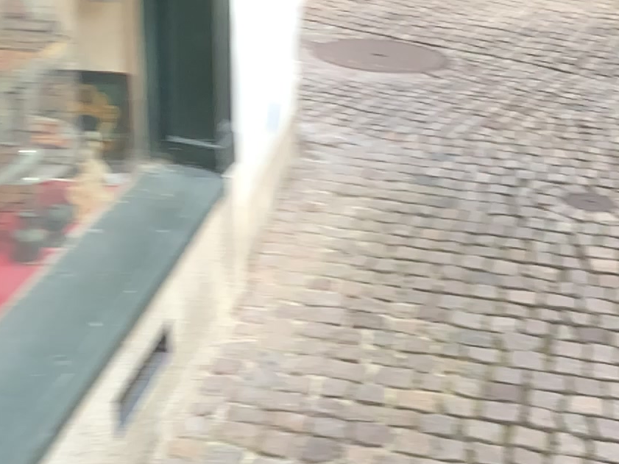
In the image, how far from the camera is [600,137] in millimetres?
5077

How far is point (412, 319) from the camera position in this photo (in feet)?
10.8

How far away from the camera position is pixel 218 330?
3.12 meters

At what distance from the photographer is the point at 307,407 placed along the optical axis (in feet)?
9.19

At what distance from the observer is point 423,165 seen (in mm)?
4548

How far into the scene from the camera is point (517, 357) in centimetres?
311

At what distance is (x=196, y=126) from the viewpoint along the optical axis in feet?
10.1

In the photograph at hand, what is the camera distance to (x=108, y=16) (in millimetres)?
2996

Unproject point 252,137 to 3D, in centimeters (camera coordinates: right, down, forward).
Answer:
(-20, -33, 415)

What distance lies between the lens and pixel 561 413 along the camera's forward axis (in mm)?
2849
